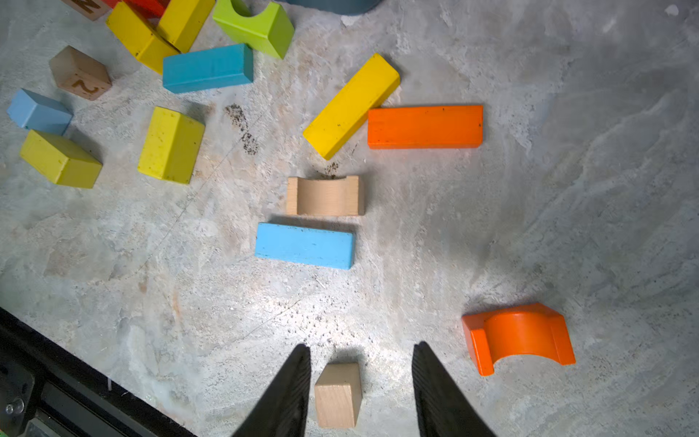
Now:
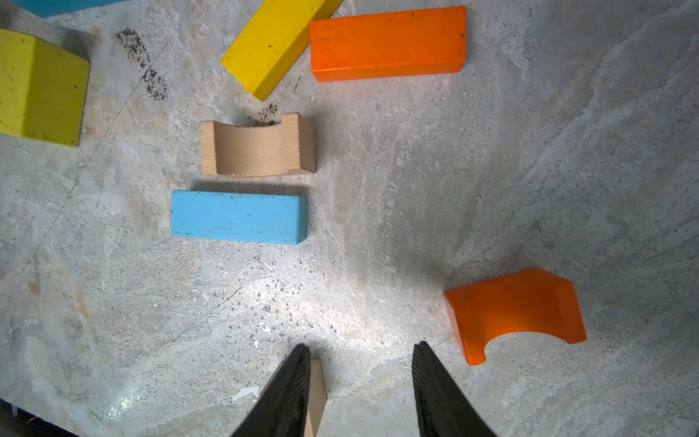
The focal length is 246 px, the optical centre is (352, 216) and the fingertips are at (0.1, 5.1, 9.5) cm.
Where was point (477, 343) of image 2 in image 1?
[487, 359]
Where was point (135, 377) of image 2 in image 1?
[210, 366]
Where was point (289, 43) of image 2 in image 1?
[352, 123]
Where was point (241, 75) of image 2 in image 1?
[316, 144]
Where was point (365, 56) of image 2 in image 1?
[407, 135]
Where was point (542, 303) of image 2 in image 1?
[540, 330]
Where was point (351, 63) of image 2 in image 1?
[397, 140]
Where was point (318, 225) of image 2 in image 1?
[363, 255]
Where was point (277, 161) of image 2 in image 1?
[337, 206]
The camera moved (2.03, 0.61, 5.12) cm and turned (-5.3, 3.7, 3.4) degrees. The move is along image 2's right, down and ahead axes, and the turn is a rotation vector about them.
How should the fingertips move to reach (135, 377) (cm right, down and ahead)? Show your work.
Match in image 1: (210, 366)
Lens distortion: small
Without the rotation = (210, 366) rotated by (5.3, -3.7, -3.4) degrees = (205, 350)
Disparity in x = 205 − 135 = 70 px
Pixels from centre = 205 − 352 = -147 px
Depth = (focal length × move right − pixels from centre × move ahead) / disparity = (246 × 2.03 − (-147) × 5.12) / 70 = (499.38 − (-752.64)) / 70 = 1252.02 / 70 = 17.9 cm
Right of the camera ≈ -15.9 cm
Down from the camera ≈ 11.0 cm
From the fingertips = (right, down, depth) − fingertips = (-15.9, 11.0, 17.9) − (0.1, 5.1, 9.5) = (-16.0, 5.9, 8.4) cm
If I closed now, would that point be between the fingertips? no
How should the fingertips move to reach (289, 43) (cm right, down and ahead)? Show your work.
Match in image 1: (352, 123)
Lens distortion: small
Without the rotation = (352, 123) rotated by (5.3, -3.7, -3.4) degrees = (329, 96)
Disparity in y = 96 − 43 = 53 px
Pixels from centre = 96 − 216 = -120 px
Depth = (focal length × move down − pixels from centre × move ahead) / disparity = (246 × 0.61 − (-120) × 5.12) / 53 = (150.06 − (-614.4)) / 53 = 764.46 / 53 = 14.4 cm
Right of the camera ≈ -3.7 cm
Down from the camera ≈ -9.5 cm
From the fingertips = (right, down, depth) − fingertips = (-3.7, -9.5, 14.4) − (0.1, 5.1, 9.5) = (-3.8, -14.6, 4.9) cm
If I closed now, would that point be between the fingertips? no
